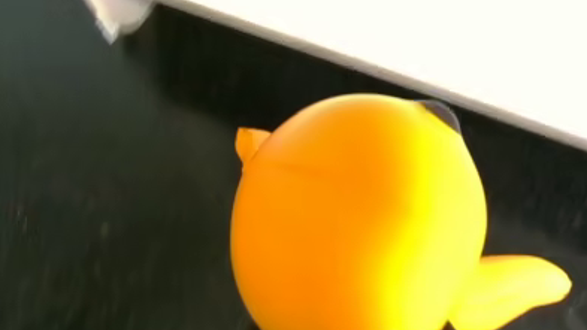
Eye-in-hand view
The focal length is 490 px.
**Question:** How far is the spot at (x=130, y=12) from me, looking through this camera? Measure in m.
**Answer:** around 0.394 m

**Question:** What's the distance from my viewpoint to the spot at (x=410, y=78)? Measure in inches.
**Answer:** around 9.9 in

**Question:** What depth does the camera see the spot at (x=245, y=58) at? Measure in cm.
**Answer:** around 38.2 cm

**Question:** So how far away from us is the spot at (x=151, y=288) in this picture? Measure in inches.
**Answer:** around 12.2 in

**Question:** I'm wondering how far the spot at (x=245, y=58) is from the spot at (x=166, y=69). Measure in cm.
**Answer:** around 6.3 cm

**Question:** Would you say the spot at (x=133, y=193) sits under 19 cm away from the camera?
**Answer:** no

